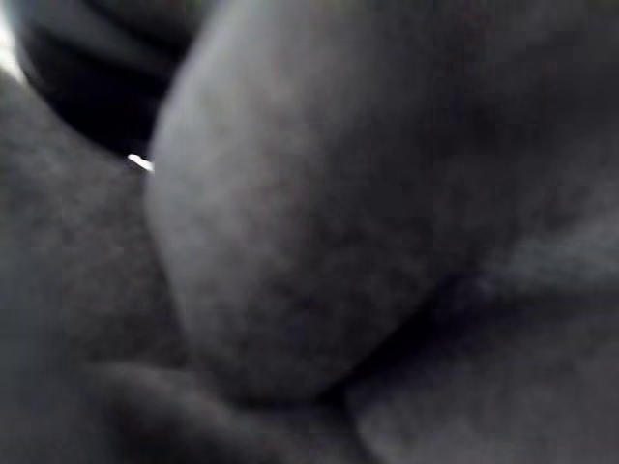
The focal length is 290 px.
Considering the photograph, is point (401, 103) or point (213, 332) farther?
point (213, 332)

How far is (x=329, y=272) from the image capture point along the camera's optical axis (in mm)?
51

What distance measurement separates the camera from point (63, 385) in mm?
66

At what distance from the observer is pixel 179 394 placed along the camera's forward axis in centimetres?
6.3

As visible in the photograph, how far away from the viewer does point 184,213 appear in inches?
2.39

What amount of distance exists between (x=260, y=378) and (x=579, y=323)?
0.06m

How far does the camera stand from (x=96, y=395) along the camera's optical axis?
0.05 m

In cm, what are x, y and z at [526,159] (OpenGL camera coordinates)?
(3.3, 1.4, -4.7)

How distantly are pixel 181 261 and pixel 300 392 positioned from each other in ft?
0.14

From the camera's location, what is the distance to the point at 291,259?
0.05m

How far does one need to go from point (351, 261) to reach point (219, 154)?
1.15 inches

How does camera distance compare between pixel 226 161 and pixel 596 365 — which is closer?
pixel 226 161

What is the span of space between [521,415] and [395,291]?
0.114ft

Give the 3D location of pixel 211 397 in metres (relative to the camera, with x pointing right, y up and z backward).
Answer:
(-0.025, -0.034, -0.065)

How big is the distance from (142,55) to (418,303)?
100mm

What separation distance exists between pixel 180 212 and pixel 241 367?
0.125ft

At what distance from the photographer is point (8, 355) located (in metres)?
0.05

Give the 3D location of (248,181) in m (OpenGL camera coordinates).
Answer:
(-0.013, 0.010, -0.049)

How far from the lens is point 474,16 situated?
0.127ft

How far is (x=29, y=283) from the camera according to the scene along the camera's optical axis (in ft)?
0.23
